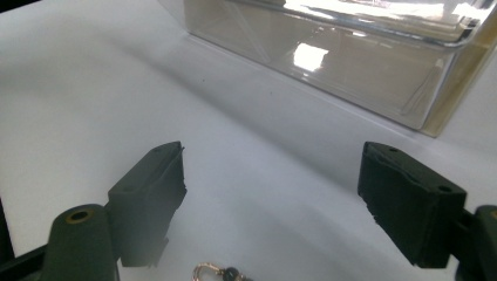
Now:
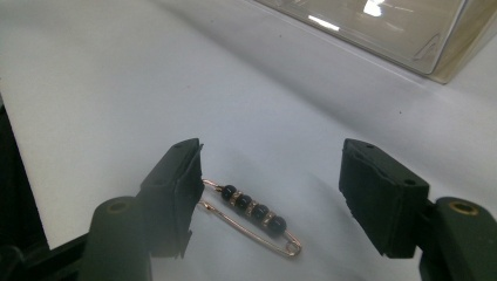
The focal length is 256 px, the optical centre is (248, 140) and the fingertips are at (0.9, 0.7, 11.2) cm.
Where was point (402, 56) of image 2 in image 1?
[391, 111]
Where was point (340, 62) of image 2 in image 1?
[332, 118]
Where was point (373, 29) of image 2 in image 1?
[360, 83]
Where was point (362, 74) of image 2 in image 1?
[355, 129]
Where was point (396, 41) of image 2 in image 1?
[384, 95]
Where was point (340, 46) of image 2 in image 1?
[330, 101]
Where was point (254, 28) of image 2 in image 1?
[245, 85]
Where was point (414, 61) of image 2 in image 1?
[402, 115]
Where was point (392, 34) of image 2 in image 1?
[379, 88]
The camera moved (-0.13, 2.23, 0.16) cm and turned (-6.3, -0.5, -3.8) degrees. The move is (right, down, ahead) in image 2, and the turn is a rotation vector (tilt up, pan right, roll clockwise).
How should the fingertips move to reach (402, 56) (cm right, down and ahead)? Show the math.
Match in image 1: (391, 111)
Lens distortion: small
With the camera's turn undone = (391, 111) rotated by (6.3, 0.5, 3.8) degrees = (399, 92)
Parallax in y = 92 - 56 = 36 px
Pixels from centre = 92 - 140 = -48 px
Depth = (focal length * move down - pixels from centre * move ahead) / parallax = (256 * 2.23 - (-48) * 0.16) / 36 = (570.88 - (-7.68)) / 36 = 578.56 / 36 = 16.1 cm
Right of the camera = (x - centre x) * depth / focal length = (402 - 248) * 16.1 / 256 = 9.7 cm
Down from the camera = (y - centre y) * depth / focal length = (56 - 140) * 16.1 / 256 = -5.3 cm
Offset = (right, down, depth) - fingertips = (9.7, -5.3, 16.1) - (0.9, 0.7, 11.2) = (8.8, -6.0, 4.9) cm
Would the fingertips close on that exact spot? no
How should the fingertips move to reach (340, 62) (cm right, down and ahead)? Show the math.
Match in image 1: (332, 118)
Lens distortion: small
With the camera's turn undone = (332, 118) rotated by (6.3, 0.5, 3.8) degrees = (338, 95)
Parallax in y = 95 - 62 = 33 px
Pixels from centre = 95 - 140 = -45 px
Depth = (focal length * move down - pixels from centre * move ahead) / parallax = (256 * 2.23 - (-45) * 0.16) / 33 = (570.88 - (-7.2)) / 33 = 578.08 / 33 = 17.5 cm
Right of the camera = (x - centre x) * depth / focal length = (340 - 248) * 17.5 / 256 = 6.3 cm
Down from the camera = (y - centre y) * depth / focal length = (62 - 140) * 17.5 / 256 = -5.3 cm
Offset = (right, down, depth) - fingertips = (6.3, -5.3, 17.5) - (0.9, 0.7, 11.2) = (5.4, -6.0, 6.3) cm
Would the fingertips close on that exact spot? no
